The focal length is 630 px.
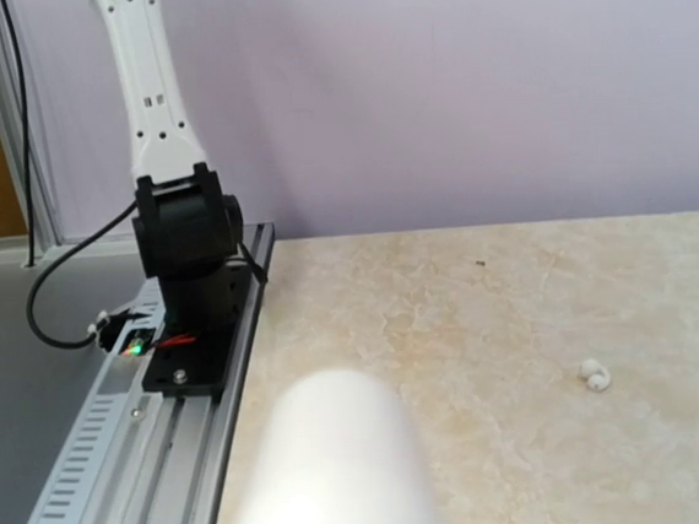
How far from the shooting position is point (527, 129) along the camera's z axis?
0.718 metres

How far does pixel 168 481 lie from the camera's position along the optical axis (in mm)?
411

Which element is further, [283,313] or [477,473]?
[283,313]

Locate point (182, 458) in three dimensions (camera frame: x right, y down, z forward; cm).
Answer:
(-12.0, 14.1, 43.0)

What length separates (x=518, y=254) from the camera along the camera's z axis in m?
0.655

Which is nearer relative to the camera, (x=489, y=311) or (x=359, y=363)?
(x=359, y=363)

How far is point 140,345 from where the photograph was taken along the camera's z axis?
1.837 feet

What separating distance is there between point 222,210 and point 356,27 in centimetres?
29.5

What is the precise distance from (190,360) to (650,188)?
599 millimetres

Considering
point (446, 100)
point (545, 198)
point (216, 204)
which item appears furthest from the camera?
point (545, 198)

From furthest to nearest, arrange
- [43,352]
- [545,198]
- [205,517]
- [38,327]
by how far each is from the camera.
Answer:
[545,198] → [38,327] → [43,352] → [205,517]

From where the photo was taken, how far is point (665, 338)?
1.666 ft

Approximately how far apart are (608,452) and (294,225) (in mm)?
478

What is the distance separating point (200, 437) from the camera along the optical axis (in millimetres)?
450

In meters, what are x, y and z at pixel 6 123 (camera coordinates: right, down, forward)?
(-0.405, -0.165, 0.672)

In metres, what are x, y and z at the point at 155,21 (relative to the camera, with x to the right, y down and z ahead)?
(-0.155, -0.193, 0.469)

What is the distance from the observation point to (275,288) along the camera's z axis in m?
0.632

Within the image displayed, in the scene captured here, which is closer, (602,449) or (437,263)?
(602,449)

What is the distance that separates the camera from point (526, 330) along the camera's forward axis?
0.536 metres

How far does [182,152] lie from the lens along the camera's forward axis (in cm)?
48.1

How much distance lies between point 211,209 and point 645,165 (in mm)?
551

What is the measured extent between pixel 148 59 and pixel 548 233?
0.462 metres

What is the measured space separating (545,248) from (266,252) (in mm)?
307
